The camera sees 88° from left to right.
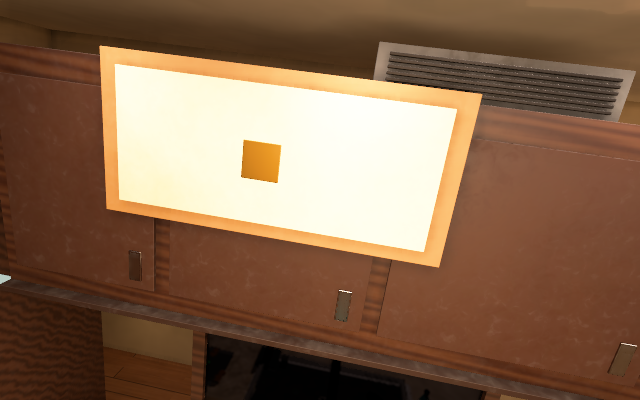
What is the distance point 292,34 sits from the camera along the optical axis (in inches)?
60.20

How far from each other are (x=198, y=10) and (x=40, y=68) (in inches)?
24.84

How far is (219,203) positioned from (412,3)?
2.504 feet

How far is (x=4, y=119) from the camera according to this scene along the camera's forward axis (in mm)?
957

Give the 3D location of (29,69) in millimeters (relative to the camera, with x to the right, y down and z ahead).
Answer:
(-813, -365, 924)

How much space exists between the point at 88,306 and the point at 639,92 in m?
2.753

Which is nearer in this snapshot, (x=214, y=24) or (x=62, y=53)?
(x=62, y=53)

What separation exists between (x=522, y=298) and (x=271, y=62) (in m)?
2.162

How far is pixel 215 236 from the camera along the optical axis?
96.1 cm

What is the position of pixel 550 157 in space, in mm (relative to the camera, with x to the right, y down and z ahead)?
(551, -102, 789)

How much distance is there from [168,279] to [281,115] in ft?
2.090

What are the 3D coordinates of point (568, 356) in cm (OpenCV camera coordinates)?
(68.5, 43.1, 90.9)

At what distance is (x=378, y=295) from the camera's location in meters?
0.956

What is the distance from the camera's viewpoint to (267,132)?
827mm

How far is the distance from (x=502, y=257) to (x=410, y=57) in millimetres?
566

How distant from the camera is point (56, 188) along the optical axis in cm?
99.1

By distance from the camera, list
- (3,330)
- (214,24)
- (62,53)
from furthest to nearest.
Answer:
(214,24), (3,330), (62,53)

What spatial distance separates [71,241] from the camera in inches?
40.63

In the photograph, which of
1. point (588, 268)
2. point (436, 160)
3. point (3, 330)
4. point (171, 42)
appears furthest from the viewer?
point (171, 42)

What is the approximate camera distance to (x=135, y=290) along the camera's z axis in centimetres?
106.5

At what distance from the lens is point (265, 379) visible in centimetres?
130.9

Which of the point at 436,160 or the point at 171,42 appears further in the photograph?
the point at 171,42

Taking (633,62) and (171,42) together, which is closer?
(633,62)
